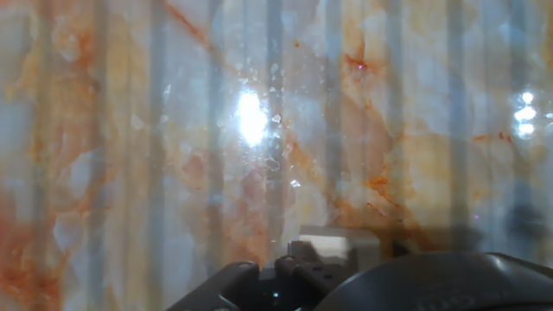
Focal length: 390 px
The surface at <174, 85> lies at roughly 30.2 centimeters from the camera.
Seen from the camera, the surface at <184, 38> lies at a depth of 30.4 centimeters.
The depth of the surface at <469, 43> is 29.4 centimeters.
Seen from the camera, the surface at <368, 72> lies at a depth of 29.6 centimeters.
